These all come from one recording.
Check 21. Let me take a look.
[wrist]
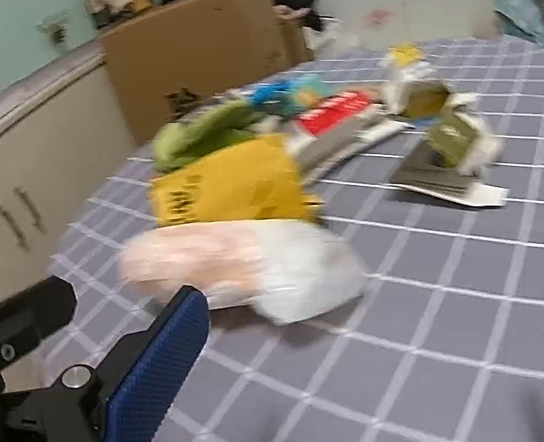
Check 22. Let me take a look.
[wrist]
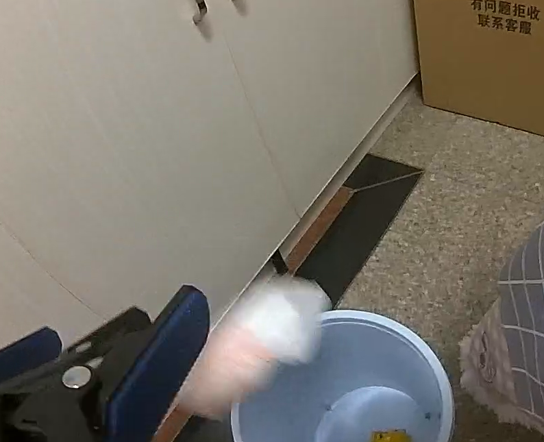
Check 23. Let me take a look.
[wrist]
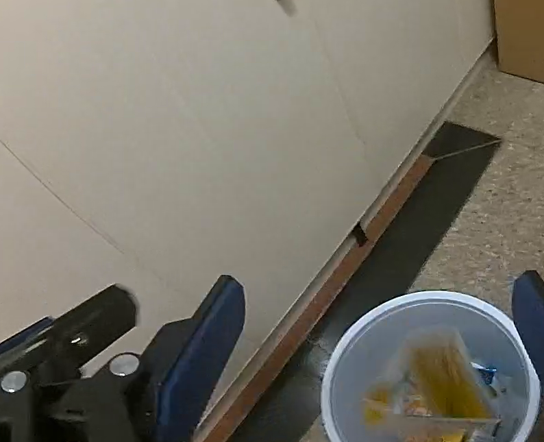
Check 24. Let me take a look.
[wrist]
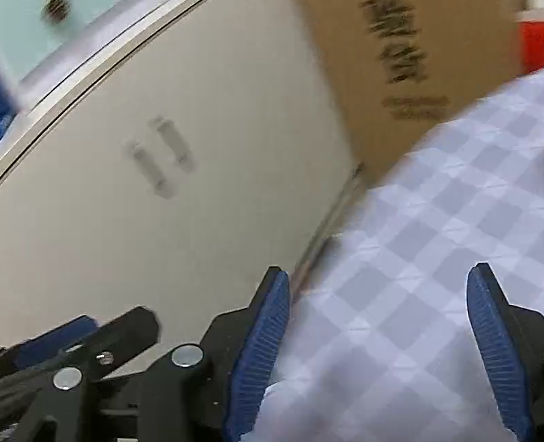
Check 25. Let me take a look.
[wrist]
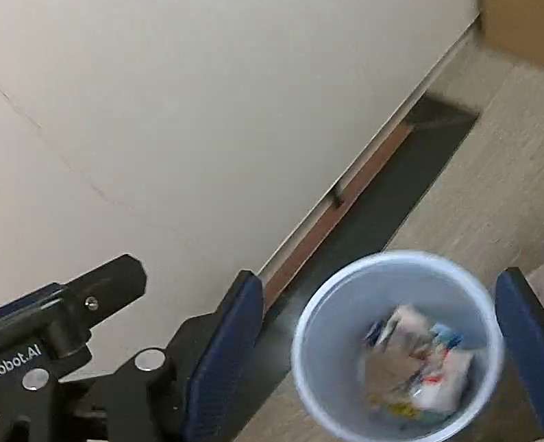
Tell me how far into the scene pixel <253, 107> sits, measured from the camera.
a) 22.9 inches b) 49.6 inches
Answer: a
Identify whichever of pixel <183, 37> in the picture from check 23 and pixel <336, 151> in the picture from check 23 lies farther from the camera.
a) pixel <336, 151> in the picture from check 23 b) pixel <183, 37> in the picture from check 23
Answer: a
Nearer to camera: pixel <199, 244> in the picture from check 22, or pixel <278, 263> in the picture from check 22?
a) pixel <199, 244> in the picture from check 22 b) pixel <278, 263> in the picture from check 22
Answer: a
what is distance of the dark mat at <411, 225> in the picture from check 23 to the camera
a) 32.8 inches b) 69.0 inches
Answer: a
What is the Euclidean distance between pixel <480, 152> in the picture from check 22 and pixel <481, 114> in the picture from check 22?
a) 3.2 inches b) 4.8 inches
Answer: b
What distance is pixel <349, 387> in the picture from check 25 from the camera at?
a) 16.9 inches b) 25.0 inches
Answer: b
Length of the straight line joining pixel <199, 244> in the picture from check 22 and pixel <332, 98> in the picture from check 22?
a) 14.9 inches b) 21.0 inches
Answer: a
